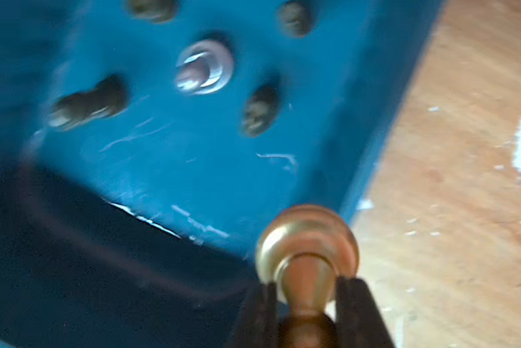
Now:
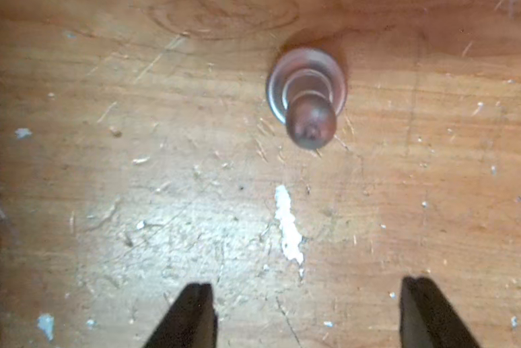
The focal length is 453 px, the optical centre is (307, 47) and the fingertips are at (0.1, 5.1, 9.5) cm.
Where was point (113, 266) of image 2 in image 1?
[404, 130]
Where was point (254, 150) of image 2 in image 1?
[517, 85]
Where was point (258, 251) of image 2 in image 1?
[498, 154]
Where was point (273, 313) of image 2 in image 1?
[492, 201]
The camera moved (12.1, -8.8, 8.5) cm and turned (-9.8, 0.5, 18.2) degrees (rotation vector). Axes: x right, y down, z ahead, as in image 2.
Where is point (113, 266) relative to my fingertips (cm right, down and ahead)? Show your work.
In image 1: (404, 130)
Lens distortion: small
Corrected for the turn = (404, 130) rotated by (9.8, -0.5, -18.2) degrees = (408, 20)
Shift in x = 408 - 113 = 295 px
Pixels from centre = 408 - 307 = 101 px
Depth = (focal length × move right - pixels from centre × move ahead) / shift = (453 × 12.1 - 101 × 8.5) / 295 = (5481.3 - 858.5) / 295 = 4622.8 / 295 = 15.7 cm
Right of the camera ≈ -6.8 cm
Down from the camera ≈ 7.1 cm
Offset = (right, down, depth) - fingertips = (-6.8, 7.1, 15.7) - (0.1, 5.1, 9.5) = (-6.9, 2.0, 6.2) cm
Is that point where the fingertips would close? no
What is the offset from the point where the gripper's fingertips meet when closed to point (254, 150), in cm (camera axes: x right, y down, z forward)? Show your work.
In image 1: (517, 85)
Lens distortion: small
Corrected for the turn = (517, 85) rotated by (9.8, -0.5, -18.2) degrees = (504, -59)
Shift in x = 504 - 254 = 250 px
Pixels from centre = 504 - 307 = 197 px
Depth = (focal length × move right - pixels from centre × move ahead) / shift = (453 × 12.1 - 197 × 8.5) / 250 = (5481.3 - 1674.5) / 250 = 3806.8 / 250 = 15.2 cm
Right of the camera ≈ -1.8 cm
Down from the camera ≈ 3.2 cm
Offset = (right, down, depth) - fingertips = (-1.8, 3.2, 15.2) - (0.1, 5.1, 9.5) = (-1.9, -1.9, 5.7) cm
Is that point where the fingertips would close? no
